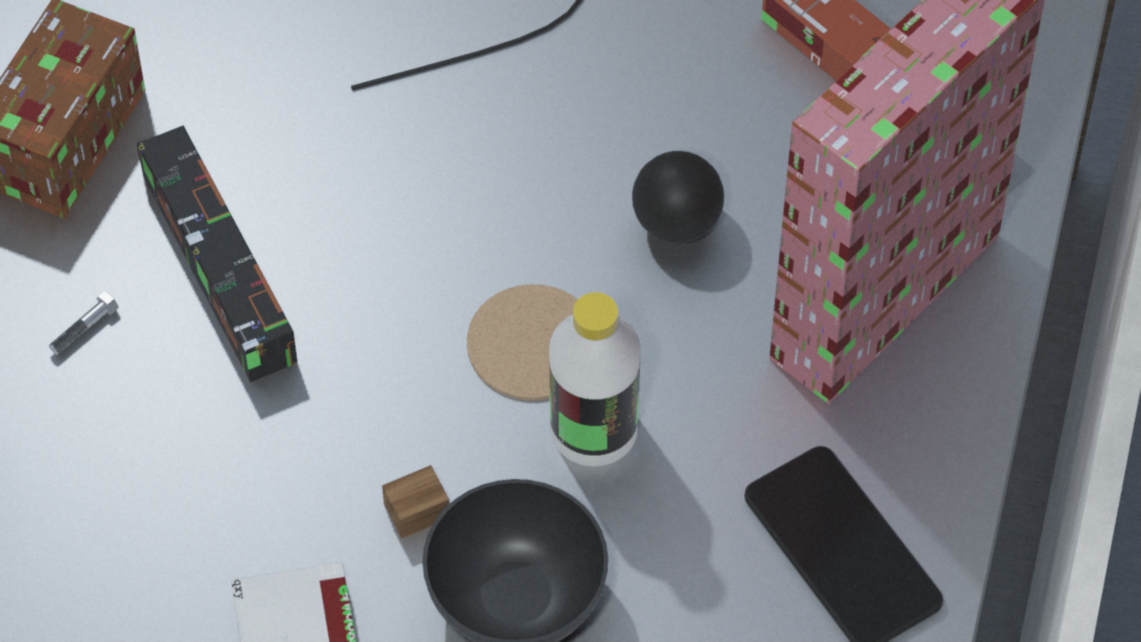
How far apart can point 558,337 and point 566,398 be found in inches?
1.77

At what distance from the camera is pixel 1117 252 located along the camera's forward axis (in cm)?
270.4

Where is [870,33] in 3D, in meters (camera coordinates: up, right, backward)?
(0.213, 0.222, -2.586)

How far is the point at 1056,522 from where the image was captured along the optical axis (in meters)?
2.817

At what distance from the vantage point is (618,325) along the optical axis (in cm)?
233.6

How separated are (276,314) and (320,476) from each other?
0.119m

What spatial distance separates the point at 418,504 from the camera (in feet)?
7.832

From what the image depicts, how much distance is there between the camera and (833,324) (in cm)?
237.4

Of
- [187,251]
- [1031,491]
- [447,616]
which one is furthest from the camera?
[1031,491]

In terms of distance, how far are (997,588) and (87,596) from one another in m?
1.223

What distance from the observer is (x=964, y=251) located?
2.491 metres

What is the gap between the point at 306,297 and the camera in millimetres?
2507

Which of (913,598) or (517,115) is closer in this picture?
(913,598)

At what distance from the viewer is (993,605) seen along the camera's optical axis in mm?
3343

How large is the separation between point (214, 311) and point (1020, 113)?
588mm

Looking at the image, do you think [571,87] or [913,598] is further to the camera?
[571,87]

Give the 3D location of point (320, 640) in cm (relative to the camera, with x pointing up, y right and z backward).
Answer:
(-21.4, -16.7, -233.3)

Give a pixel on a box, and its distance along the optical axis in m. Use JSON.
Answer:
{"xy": [898, 183], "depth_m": 2.285}
